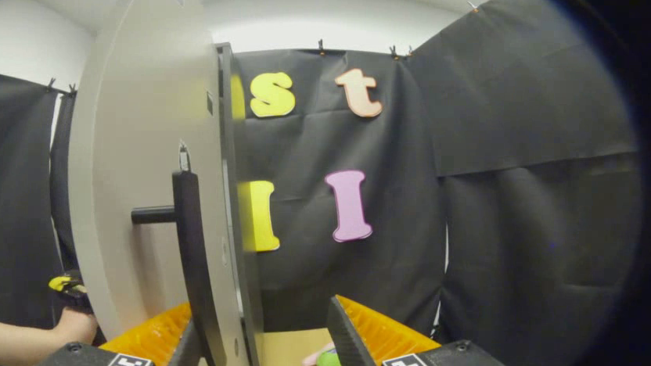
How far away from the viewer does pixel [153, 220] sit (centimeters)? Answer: Close to 9.8 cm.
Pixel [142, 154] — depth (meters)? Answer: Roughly 0.118 m.
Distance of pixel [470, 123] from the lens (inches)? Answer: 29.8 in.
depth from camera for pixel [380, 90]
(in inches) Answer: Depth: 38.0 in.
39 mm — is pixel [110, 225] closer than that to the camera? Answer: No
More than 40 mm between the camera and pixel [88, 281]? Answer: Yes
